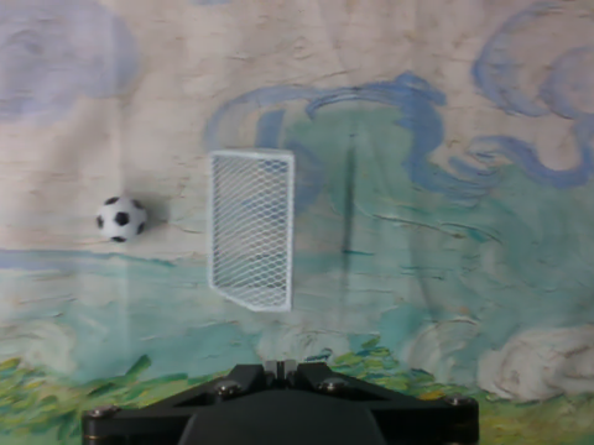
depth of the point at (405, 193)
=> ~44.8 centimeters
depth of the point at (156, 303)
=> ~43.9 centimeters
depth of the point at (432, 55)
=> ~43.7 centimeters
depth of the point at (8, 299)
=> ~42.7 centimeters
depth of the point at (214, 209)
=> ~43.4 centimeters
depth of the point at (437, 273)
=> ~45.9 centimeters
